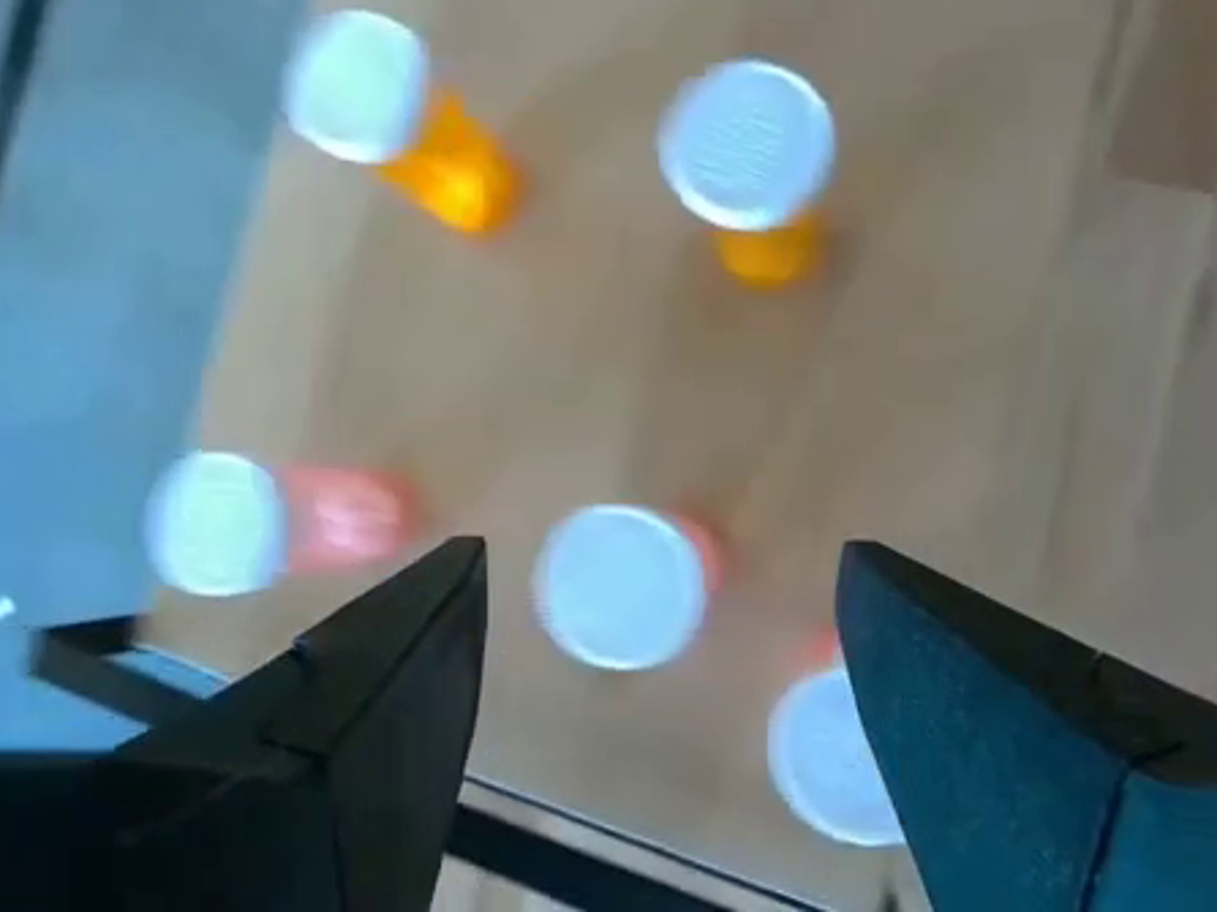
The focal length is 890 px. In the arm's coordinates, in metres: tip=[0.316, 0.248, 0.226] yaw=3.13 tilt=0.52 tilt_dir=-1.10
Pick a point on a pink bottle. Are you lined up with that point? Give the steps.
Pink bottle: at (622, 586)
Where the gripper would land: (753, 558)
Error right in the image ≈ -0.015 m
Error up in the image ≈ -0.002 m
Image right, in the arm's axes = (cos(yaw), sin(yaw)) = (cos(3.13), sin(3.13)) = (-1.000, 0.012)
Image up, in the arm's axes = (-sin(yaw), cos(yaw)) = (-0.012, -1.000)
Move = error right × image right + error up × image up = -0.015 × (-1.000, 0.012) + (-0.002) × (-0.012, -1.000) = (0.015, 0.002) m
New position = tip + move = (0.316, 0.248) + (0.015, 0.002) = (0.331, 0.250) m
Length of the move = √(0.015² + 0.002²) = 0.015 m
Lined up (within 0.02 m)? 0.015 < 0.02, so yes
